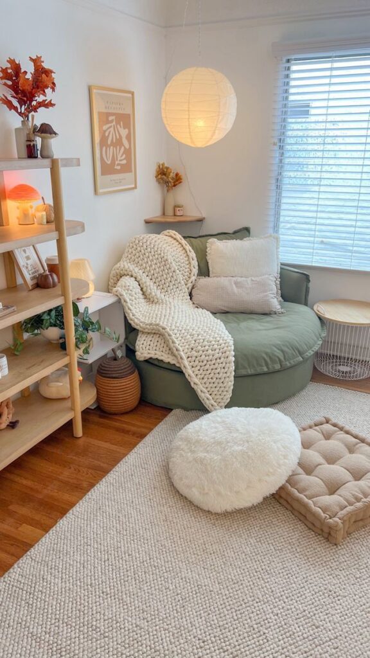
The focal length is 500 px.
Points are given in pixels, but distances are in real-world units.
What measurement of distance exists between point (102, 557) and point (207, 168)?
2.83 m

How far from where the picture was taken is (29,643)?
1.54 m

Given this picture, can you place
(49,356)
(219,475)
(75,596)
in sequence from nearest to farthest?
(75,596), (219,475), (49,356)

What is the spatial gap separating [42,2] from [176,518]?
8.05ft

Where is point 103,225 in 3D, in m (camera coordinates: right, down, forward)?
(-0.51, -0.65, 3.12)

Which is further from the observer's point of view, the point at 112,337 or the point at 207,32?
the point at 207,32

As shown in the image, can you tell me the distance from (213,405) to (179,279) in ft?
3.04

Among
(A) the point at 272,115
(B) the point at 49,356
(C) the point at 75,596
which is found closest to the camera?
(C) the point at 75,596

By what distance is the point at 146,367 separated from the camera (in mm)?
2873

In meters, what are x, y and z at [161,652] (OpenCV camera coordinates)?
(-0.07, 0.99, 1.51)

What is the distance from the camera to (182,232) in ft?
13.2

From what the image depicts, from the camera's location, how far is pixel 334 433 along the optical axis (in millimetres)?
2371

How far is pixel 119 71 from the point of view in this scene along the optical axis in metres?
3.07

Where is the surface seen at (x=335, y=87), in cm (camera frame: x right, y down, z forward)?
(97, -155, 318)

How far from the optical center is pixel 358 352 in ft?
11.7

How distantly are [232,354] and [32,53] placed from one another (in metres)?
1.76

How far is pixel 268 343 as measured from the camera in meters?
2.77

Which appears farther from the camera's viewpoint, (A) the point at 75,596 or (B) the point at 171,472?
(B) the point at 171,472

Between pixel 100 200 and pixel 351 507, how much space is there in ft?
7.23

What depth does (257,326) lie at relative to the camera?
299cm

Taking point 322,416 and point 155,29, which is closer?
point 322,416

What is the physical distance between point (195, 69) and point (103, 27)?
0.78m

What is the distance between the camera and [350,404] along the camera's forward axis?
116 inches
